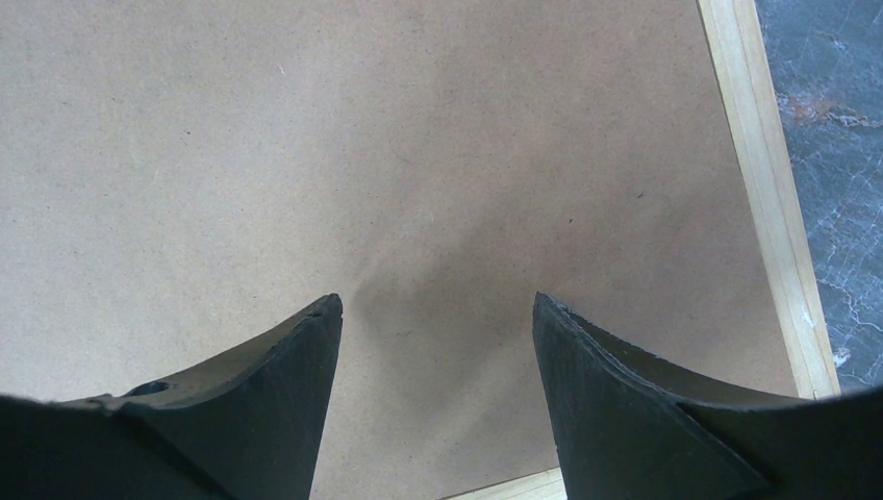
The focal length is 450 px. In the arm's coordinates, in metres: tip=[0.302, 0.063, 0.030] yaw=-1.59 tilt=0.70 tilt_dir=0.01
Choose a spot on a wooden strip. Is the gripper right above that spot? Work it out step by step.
Wooden strip: at (734, 35)
Where the gripper would land: (437, 291)
Offset right in the image ~ 0.096 m
Offset up in the image ~ 0.086 m
Image right, in the arm's axes = (cos(yaw), sin(yaw)) = (cos(-1.59), sin(-1.59)) = (-0.019, -1.000)
Image up, in the arm's axes = (-sin(yaw), cos(yaw)) = (1.000, -0.019)
Move = offset right * image right + offset up * image up = 0.096 * (-0.019, -1.000) + 0.086 * (1.000, -0.019) = (0.084, -0.098) m
Goal = tip + move = (0.302, 0.063) + (0.084, -0.098) = (0.386, -0.035) m
Distance to move = sqrt(0.084**2 + (-0.098)**2) = 0.129 m
Lined up (within 0.02 m)? 0.129 >= 0.02, so no
